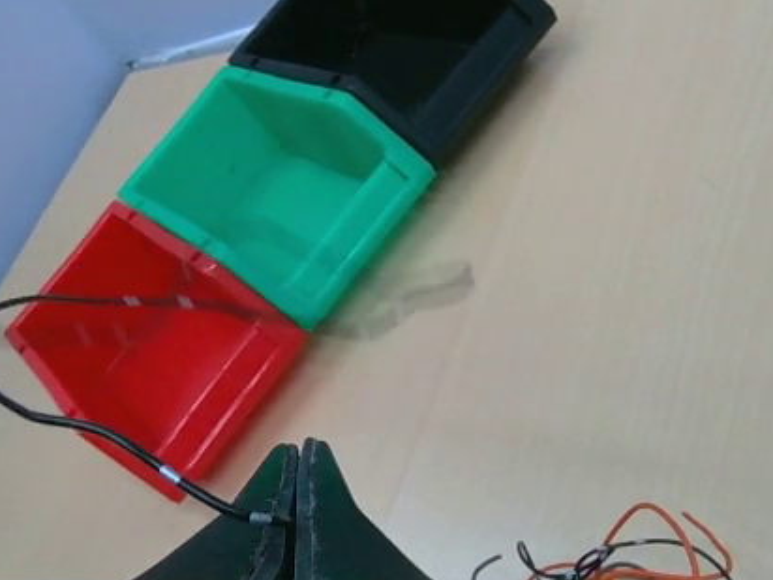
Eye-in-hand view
> the green bin at (280, 179) how wide
I need it in inches.
4.7 inches
> How far apart, point to point, are the green bin at (280, 179) and the black bin at (413, 25) (inches)?
5.7 inches
> what is distance of the green bin at (280, 179) to the camera
I need it in inches.
21.5 inches
